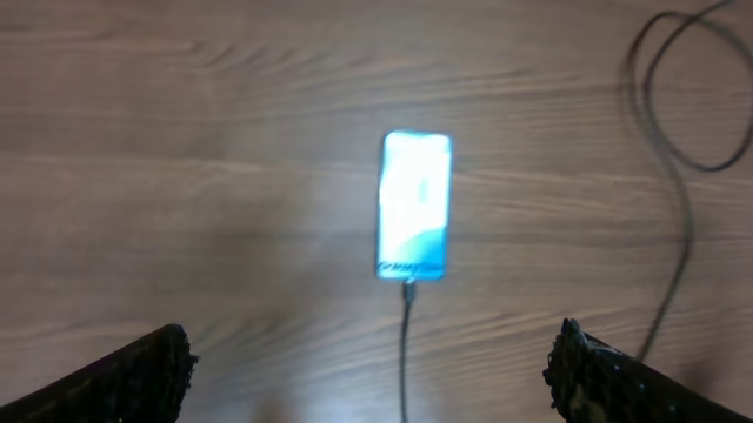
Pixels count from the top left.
open gripper how much for the phone? 3.0in
Estimate the distance between the camera and the phone. 16.3in
How long is the phone from one end to the other? 6.3in
